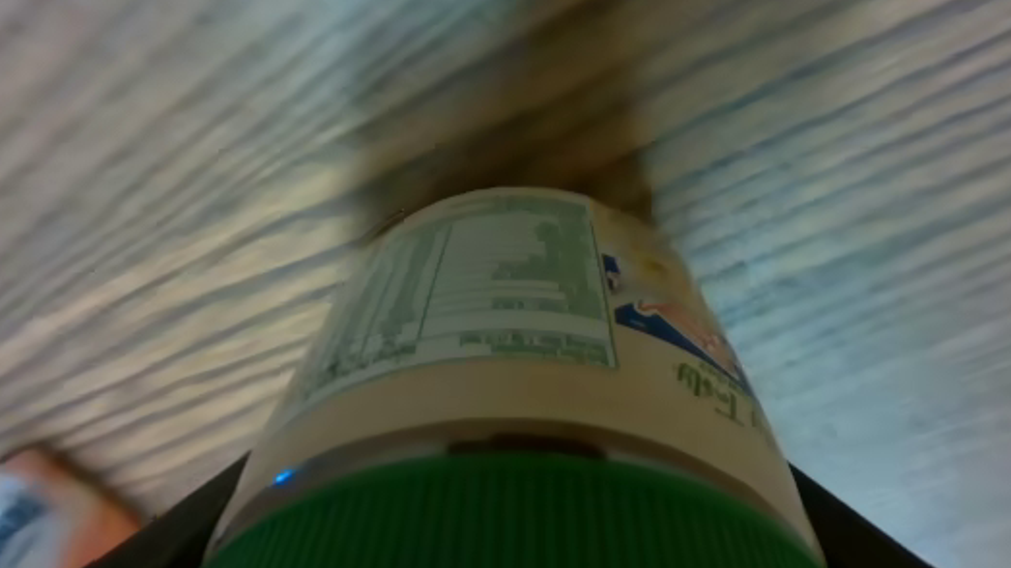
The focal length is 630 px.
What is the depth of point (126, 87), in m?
0.115
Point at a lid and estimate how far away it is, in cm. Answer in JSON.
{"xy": [491, 522], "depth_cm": 4.9}
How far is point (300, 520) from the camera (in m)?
0.054
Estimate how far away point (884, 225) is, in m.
0.119
